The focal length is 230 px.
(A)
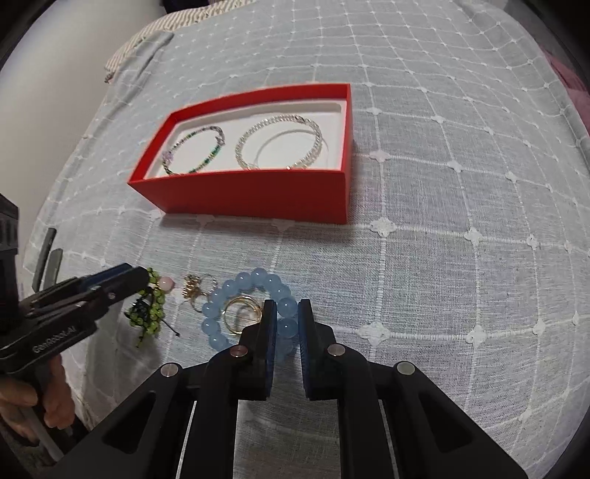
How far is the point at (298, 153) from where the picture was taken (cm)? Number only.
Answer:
14.3
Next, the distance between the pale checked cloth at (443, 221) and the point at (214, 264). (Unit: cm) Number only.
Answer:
17.1
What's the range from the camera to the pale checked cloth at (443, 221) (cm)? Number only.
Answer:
13.2
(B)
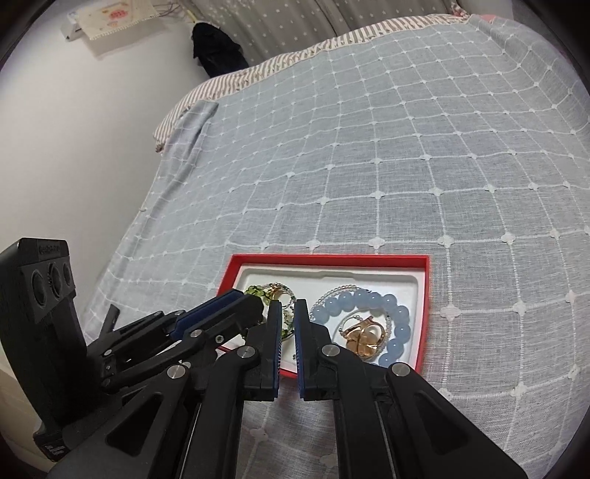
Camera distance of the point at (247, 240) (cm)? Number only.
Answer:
31.9
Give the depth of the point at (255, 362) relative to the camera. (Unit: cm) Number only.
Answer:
7.2
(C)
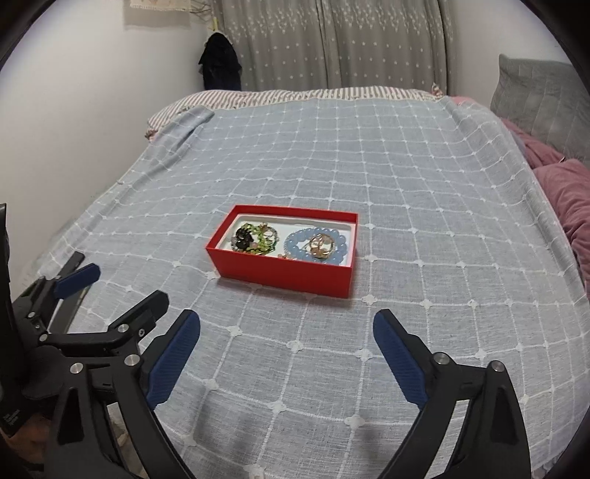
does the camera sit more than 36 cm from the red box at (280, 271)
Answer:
no
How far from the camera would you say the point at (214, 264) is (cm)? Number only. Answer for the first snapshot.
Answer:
16.4
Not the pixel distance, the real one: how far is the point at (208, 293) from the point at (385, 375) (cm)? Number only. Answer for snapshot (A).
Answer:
13.0
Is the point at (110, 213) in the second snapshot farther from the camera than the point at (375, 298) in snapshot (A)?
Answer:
yes
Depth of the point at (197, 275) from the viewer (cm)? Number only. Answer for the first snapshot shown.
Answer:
16.4
